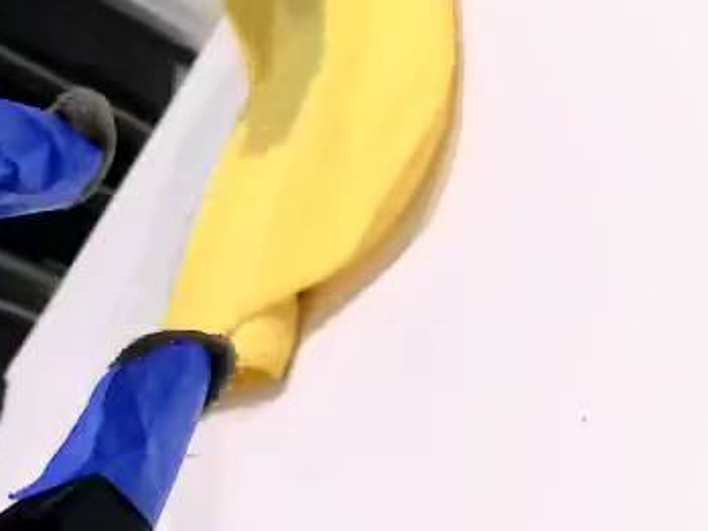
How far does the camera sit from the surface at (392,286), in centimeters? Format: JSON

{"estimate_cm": 27.7}

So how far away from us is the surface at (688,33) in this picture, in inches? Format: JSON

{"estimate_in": 8.5}

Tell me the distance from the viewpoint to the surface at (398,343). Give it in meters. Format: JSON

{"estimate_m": 0.259}

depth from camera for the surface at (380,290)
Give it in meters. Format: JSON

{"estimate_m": 0.281}

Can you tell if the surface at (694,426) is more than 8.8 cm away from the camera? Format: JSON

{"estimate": true}

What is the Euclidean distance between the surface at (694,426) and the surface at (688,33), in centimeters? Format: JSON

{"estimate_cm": 9.6}

